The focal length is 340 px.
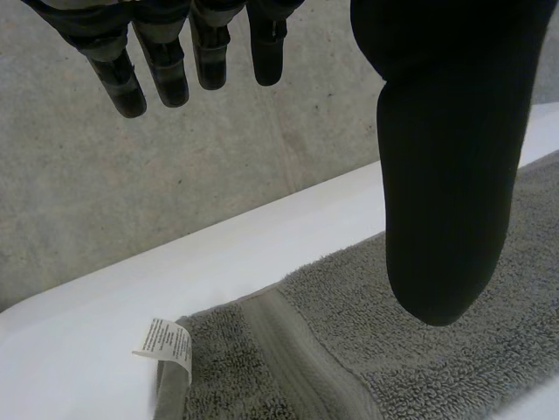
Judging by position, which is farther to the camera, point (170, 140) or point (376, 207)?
point (170, 140)

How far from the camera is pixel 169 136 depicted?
24.40 inches

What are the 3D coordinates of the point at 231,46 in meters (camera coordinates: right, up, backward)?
(-0.091, 0.305, -0.627)

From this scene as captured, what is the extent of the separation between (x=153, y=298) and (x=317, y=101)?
1.609ft

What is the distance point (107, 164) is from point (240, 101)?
26.6 cm

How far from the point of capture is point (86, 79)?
561mm

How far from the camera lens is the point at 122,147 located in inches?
23.51

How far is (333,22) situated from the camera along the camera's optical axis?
68.4 centimetres

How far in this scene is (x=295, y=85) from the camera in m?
0.682

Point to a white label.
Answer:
[167,349]

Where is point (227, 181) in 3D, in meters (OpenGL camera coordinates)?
(-0.103, 0.061, -0.669)

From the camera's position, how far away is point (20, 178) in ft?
1.823

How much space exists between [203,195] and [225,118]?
15.2cm

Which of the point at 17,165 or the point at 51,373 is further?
the point at 17,165

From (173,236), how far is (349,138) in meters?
0.419

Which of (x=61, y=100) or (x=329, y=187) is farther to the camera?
(x=329, y=187)

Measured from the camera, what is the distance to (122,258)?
0.628m

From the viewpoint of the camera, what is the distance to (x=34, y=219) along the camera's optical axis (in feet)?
1.877
